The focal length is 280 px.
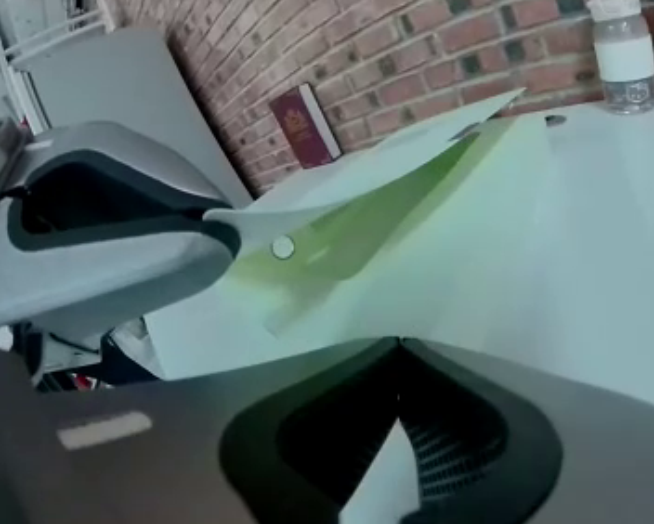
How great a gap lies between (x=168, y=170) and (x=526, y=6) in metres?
0.51

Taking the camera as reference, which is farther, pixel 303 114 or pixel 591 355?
pixel 303 114

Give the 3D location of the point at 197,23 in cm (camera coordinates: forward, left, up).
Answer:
(73.7, 49.1, 75.6)

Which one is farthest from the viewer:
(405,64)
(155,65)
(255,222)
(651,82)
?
(155,65)

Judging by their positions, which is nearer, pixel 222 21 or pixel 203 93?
pixel 222 21

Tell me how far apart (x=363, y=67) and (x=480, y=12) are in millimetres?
277

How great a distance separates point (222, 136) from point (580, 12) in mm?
1238

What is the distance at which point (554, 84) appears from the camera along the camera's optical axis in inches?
11.64

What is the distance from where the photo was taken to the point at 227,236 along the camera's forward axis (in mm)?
95

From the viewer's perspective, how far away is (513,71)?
0.33 meters

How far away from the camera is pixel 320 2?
0.46m

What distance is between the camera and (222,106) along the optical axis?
3.183 ft

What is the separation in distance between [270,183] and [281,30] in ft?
1.98

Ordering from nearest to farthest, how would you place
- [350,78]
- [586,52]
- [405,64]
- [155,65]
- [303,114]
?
[586,52], [405,64], [350,78], [303,114], [155,65]

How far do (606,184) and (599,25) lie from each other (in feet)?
0.75

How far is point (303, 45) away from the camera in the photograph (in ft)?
1.85

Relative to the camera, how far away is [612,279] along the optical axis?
0.403 feet

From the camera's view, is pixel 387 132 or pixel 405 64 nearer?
pixel 405 64

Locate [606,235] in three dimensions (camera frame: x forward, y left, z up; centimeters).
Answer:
(14.2, -20.2, 0.9)

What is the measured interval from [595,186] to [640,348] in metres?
0.16

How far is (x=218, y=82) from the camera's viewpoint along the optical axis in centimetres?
88.4

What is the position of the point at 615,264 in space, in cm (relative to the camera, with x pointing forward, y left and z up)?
(12.6, -18.7, -1.3)

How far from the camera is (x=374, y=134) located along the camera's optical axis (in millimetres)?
625
